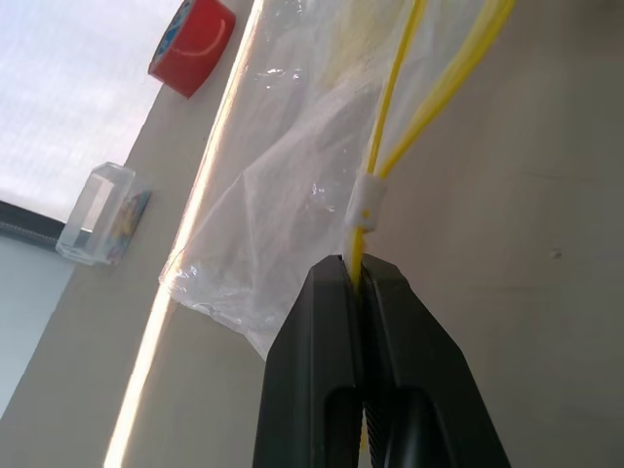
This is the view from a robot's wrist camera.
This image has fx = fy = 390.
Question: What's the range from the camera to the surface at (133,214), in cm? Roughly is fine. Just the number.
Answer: 40

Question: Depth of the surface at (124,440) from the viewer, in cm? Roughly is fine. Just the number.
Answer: 23

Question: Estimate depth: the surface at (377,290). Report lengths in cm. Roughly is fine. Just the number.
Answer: 8

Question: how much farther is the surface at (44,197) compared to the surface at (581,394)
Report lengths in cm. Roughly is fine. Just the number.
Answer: 65

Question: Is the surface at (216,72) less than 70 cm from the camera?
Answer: yes

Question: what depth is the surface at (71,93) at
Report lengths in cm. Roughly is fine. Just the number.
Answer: 73

